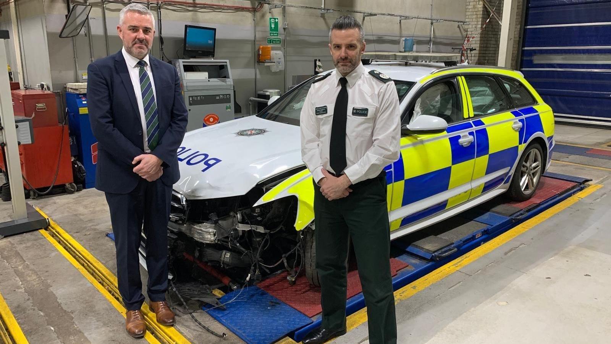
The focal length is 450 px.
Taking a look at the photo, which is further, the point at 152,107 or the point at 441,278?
the point at 441,278

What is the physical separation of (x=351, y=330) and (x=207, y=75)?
5300mm

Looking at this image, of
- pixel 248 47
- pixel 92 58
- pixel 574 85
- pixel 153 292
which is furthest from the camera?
pixel 574 85

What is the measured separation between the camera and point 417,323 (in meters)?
2.84

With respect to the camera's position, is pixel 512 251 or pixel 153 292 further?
pixel 512 251

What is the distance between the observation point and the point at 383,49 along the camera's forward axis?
11.1 meters

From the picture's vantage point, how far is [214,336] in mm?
2678

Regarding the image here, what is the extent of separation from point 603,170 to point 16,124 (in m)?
7.49

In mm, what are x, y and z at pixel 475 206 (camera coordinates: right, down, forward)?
(1779, 366, 4750)

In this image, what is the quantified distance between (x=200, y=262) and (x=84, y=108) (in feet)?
11.1

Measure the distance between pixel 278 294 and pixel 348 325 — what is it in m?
0.54

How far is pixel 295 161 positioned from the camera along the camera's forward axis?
2.96 metres

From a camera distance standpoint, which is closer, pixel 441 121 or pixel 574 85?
pixel 441 121

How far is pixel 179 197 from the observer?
2.88 m

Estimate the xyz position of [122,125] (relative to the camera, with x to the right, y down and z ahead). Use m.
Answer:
(-1.01, -0.25, 2.51)

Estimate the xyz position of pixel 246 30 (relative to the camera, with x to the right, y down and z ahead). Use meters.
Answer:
(-1.11, -2.64, 8.47)

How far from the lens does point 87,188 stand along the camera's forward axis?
5895 millimetres

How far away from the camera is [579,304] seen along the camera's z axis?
3.09 m

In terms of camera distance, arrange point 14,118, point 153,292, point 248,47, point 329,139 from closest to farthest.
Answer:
point 329,139, point 153,292, point 14,118, point 248,47

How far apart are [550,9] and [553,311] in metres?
10.8

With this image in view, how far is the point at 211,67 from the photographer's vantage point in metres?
7.68

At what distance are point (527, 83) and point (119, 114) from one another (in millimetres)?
4163

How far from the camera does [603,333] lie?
2756 millimetres
